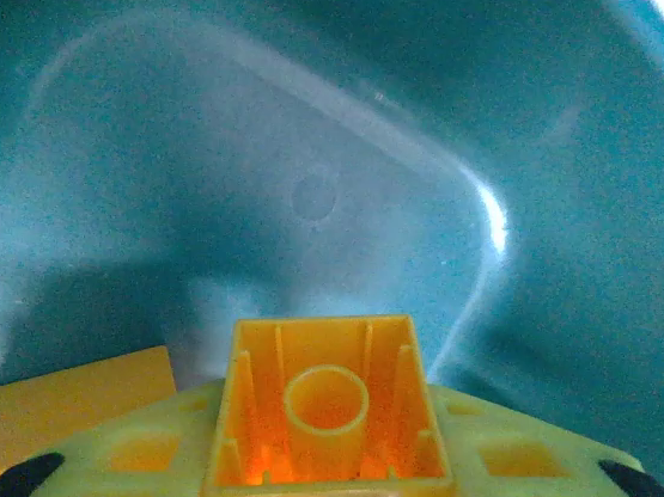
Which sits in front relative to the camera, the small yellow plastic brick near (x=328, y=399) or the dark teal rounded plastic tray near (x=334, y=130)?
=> Looks like the small yellow plastic brick.
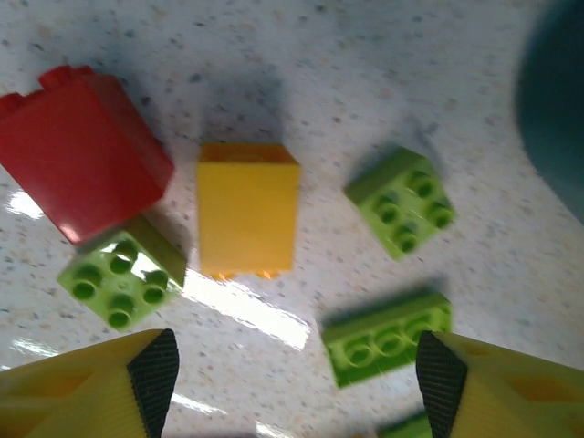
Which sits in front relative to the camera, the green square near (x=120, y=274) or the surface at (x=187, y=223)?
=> Looks like the green square near (x=120, y=274).
